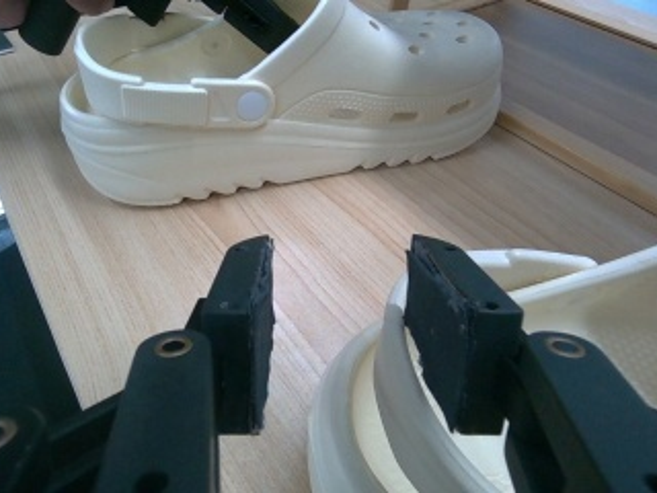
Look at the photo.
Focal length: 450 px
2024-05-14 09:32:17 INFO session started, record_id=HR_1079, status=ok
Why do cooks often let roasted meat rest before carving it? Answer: Resting helps the meat hold on to more of its juices when it is cut.
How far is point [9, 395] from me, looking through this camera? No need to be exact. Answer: About 23 cm from the camera.
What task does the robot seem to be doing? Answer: Picking up or arranging shoes
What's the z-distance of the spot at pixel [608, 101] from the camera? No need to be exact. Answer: Its depth is about 34 cm.
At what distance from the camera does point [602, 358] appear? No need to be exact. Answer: It's roughly 7 cm from the lens.
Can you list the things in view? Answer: Two cream-coloured clogs, a light wooden surface, the black gripper jaws in front and another black gripper-like part at the top left.
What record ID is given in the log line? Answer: HR_1079
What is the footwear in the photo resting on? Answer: The pale clogs are resting on a light wooden surface.
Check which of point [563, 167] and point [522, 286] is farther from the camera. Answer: Point [563, 167] is the farther one.
